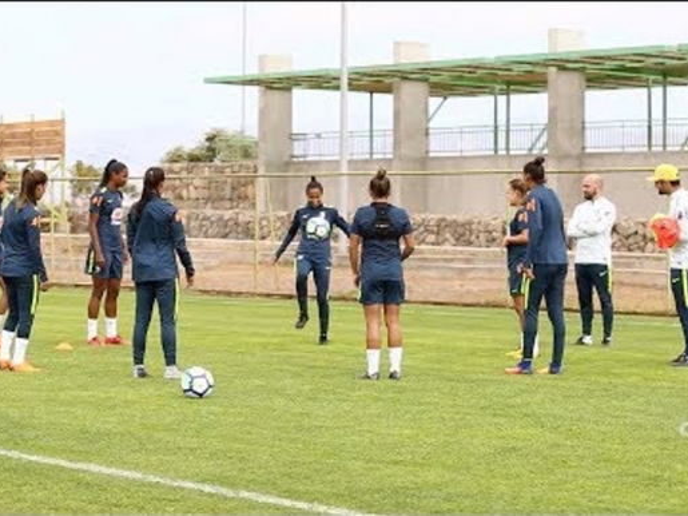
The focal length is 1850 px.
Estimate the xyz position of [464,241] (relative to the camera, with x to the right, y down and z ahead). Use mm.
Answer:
(3050, -424, 46845)

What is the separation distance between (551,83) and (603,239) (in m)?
32.3

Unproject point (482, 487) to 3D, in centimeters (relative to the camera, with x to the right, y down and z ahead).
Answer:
(73, 121, 974)

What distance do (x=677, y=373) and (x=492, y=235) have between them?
99.1 feet

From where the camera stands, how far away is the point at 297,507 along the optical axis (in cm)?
909

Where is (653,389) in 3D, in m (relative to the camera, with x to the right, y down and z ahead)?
(2.52, 1.07, 15.02)

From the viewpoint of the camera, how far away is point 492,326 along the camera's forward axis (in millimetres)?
24048

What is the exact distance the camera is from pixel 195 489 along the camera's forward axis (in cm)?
961

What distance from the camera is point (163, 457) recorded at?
1078 centimetres

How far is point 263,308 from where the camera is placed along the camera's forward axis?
28531mm

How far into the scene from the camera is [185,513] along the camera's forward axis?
888cm

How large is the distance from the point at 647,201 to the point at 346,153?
9.54 metres

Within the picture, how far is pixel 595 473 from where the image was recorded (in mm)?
10235

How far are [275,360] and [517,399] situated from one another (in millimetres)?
4278

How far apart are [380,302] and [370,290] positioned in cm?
15

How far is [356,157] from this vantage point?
189ft

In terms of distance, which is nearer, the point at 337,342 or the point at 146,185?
the point at 146,185

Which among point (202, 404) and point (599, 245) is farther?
point (599, 245)

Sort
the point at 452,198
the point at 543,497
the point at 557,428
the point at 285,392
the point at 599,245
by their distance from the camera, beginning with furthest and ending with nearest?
the point at 452,198
the point at 599,245
the point at 285,392
the point at 557,428
the point at 543,497

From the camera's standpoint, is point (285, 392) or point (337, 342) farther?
point (337, 342)

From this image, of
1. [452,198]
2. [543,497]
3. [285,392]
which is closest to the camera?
[543,497]

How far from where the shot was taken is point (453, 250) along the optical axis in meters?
37.1

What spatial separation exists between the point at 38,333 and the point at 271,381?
6.61 metres
